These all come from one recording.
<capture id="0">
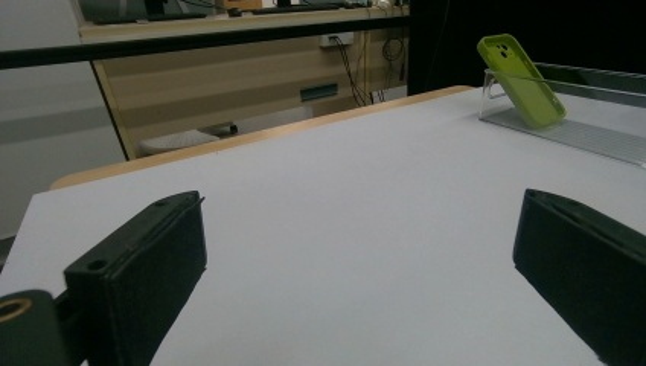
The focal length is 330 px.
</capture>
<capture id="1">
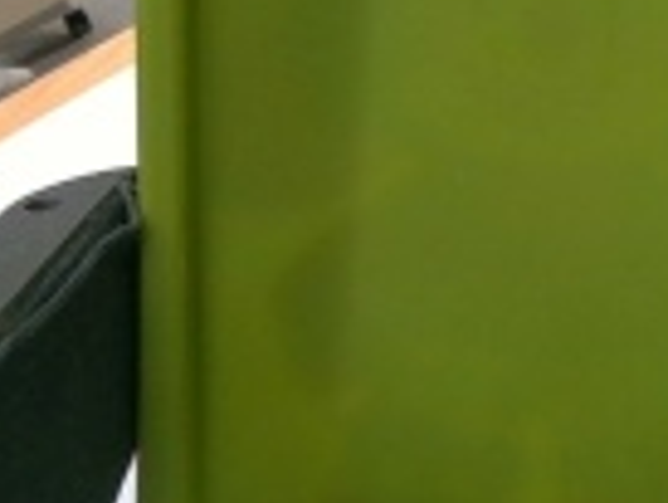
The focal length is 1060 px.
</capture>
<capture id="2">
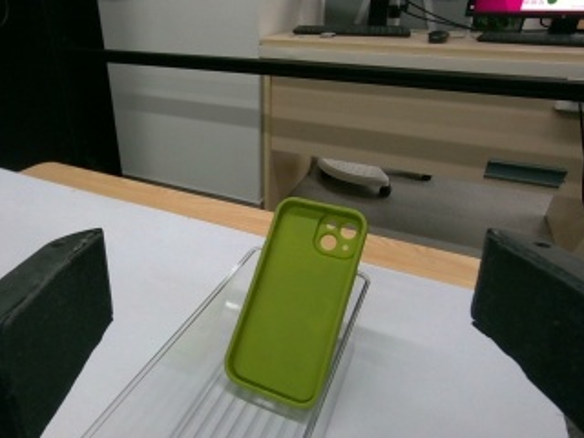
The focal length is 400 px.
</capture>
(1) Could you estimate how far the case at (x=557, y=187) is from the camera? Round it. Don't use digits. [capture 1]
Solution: Ten centimetres.
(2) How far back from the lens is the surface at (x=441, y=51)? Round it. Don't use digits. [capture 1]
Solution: Ten centimetres.
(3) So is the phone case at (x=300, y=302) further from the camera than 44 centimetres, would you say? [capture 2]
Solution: No.
